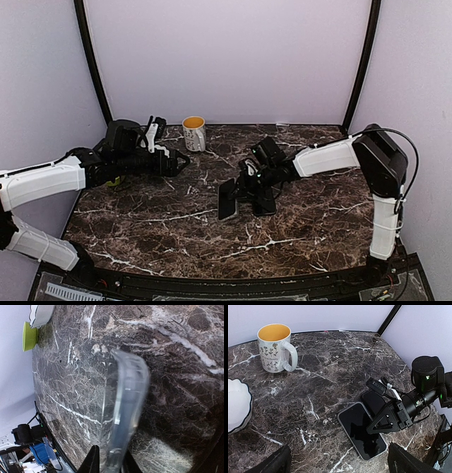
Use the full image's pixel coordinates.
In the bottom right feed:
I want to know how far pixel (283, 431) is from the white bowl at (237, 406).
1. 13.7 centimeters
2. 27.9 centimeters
1. 13.7 centimeters
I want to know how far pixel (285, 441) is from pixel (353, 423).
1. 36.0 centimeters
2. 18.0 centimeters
2. 18.0 centimeters
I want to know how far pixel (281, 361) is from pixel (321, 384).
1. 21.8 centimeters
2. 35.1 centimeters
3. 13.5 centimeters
3. 13.5 centimeters
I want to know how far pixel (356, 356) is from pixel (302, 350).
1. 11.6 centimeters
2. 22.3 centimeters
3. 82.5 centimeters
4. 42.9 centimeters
2. 22.3 centimeters
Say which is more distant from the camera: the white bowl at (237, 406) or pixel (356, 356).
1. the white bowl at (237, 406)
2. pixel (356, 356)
2. pixel (356, 356)
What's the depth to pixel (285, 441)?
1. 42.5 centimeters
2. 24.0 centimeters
2. 24.0 centimeters
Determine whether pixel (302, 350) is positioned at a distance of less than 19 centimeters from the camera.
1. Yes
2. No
2. No
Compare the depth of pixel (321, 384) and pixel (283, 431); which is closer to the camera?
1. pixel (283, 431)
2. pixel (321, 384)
1. pixel (283, 431)
